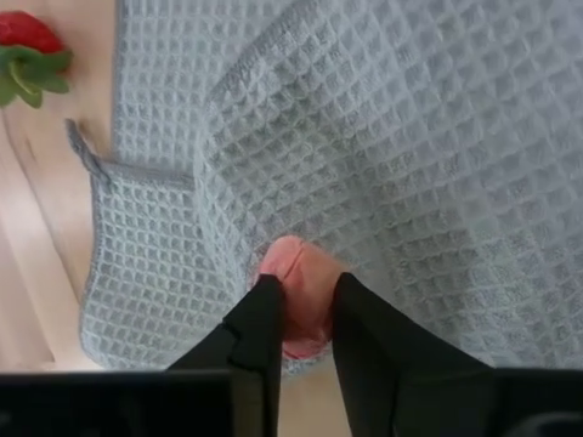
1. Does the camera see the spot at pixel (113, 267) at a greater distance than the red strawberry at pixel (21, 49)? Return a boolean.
True
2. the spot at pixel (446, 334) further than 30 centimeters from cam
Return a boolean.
False
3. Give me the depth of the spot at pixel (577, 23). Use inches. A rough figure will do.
5 inches
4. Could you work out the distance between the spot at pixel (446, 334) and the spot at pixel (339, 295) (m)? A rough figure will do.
0.08 meters
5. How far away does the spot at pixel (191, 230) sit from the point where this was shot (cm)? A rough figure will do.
18 centimeters
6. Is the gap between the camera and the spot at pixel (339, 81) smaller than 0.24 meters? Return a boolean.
True
